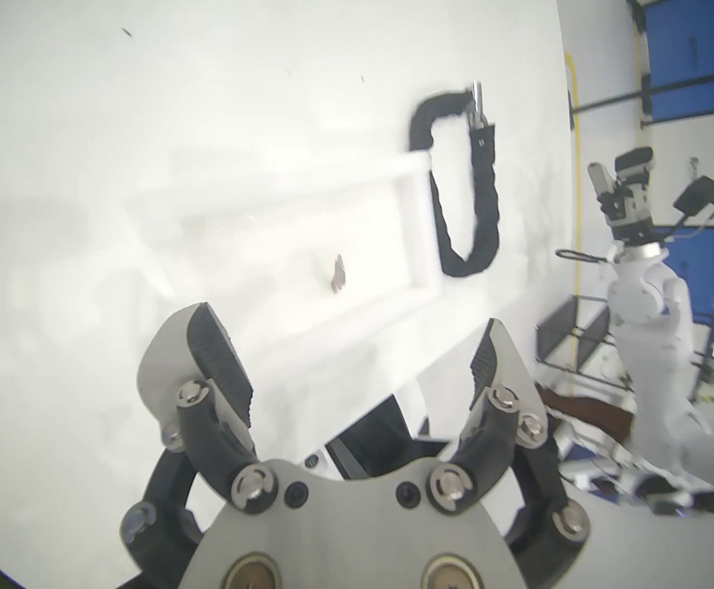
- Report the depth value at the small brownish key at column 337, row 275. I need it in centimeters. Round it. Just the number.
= 26
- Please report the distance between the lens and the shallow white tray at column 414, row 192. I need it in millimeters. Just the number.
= 287
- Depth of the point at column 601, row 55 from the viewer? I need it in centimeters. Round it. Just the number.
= 215
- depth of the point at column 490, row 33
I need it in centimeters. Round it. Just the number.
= 35
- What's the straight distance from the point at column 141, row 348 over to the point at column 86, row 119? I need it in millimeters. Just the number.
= 161
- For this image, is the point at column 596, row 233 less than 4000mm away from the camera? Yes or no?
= Yes
